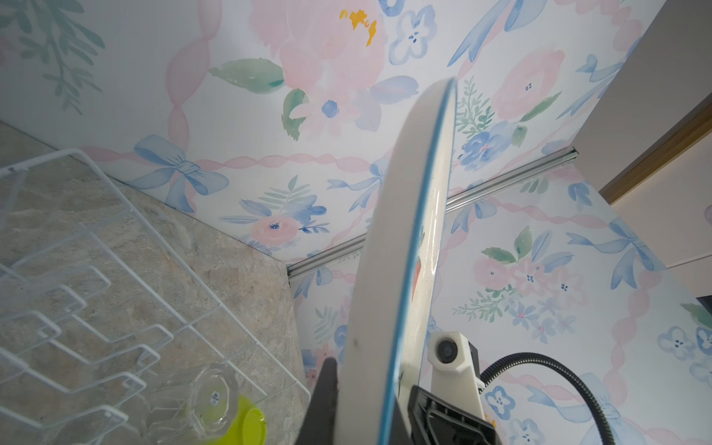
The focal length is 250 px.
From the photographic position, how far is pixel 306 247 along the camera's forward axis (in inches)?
31.02

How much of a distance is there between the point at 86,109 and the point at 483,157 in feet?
2.516

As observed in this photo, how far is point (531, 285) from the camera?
0.670 meters

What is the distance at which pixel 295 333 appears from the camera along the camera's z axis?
71.3 centimetres

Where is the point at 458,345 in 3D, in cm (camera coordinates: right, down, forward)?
(10.2, 10.3, 23.4)

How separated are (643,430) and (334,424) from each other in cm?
84.6

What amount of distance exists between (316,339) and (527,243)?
67.9 cm

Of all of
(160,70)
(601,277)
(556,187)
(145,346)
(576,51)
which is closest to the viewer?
(160,70)

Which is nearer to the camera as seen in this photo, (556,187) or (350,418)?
(350,418)

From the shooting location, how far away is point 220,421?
26.0 cm

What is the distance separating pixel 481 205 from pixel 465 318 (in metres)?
0.328

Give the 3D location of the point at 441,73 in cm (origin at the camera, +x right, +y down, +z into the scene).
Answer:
(15.3, -24.5, 42.0)

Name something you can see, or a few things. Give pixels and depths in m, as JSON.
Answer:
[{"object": "lime-green bowl", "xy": [247, 423], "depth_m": 0.328}, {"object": "plate", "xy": [405, 251], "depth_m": 0.064}]

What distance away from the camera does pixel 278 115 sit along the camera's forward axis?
1.275 feet

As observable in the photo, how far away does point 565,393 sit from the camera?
57.3 centimetres

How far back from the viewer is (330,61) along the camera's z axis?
0.347 meters

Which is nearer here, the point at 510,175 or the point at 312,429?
the point at 312,429

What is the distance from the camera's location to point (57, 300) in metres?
0.260
